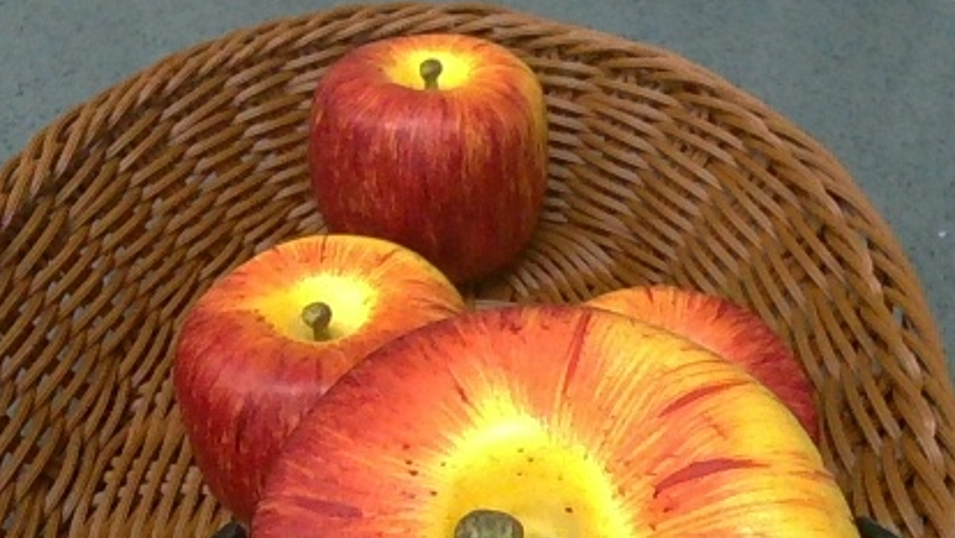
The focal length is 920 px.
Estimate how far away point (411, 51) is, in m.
0.267
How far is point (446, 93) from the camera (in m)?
0.245
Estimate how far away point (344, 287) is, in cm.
20.4
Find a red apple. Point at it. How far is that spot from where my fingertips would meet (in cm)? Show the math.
Where the fingertips would meet: at (527, 534), depth ~ 10.2 cm
Red apple: at (275, 331), depth ~ 19.6 cm
Ahead = object depth - fingertip depth = 19.6 - 10.2 = 9.4 cm
Right of the fingertips ~ -4.5 cm
Down from the fingertips ~ -2.3 cm
Distance = sqrt(ahead**2 + right**2 + down**2) = sqrt(9.4**2 + (-4.5)**2 + (-2.3)**2) = 10.7 cm
